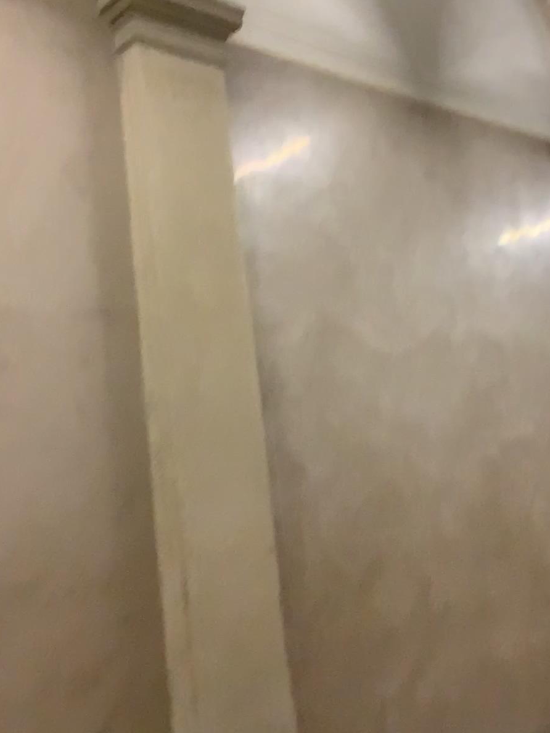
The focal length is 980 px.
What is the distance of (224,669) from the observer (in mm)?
4325

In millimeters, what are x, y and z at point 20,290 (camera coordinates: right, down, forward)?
(-1084, -327, 4217)

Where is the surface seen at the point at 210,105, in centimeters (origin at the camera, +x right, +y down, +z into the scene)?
(-32, -130, 483)

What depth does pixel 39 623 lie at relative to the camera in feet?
13.1

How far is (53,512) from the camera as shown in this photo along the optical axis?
13.6 ft

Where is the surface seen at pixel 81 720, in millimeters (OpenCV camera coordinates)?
(-765, 1395, 4031)

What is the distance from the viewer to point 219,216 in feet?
15.6

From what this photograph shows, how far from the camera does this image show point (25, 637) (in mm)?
3945

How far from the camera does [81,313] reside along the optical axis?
441cm

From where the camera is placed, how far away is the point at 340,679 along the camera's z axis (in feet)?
16.3

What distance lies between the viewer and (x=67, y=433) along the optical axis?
4.25 m

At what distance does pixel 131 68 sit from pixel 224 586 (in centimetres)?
248

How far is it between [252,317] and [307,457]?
2.55 ft

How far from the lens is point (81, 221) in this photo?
178 inches
